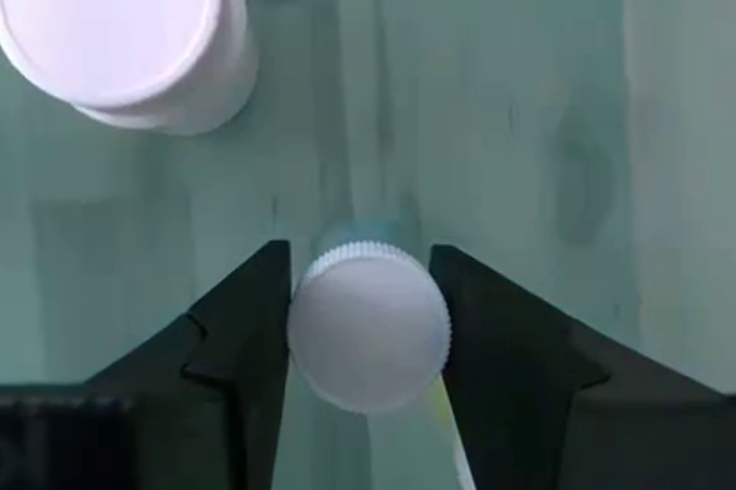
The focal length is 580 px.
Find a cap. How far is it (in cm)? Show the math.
Position in the image: (368, 326)
Edge pixels: (329, 252), (405, 404)
Apparent span = √((405 - 329)² + (404 - 252)²) = 170 px
True span ≈ 2.6 cm
Distance = focal length × true span / apparent span = 580 × 2.6 / 170 = 8.9 cm
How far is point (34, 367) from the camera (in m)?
0.156
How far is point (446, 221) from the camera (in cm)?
15.8
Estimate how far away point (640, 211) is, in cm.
15.9
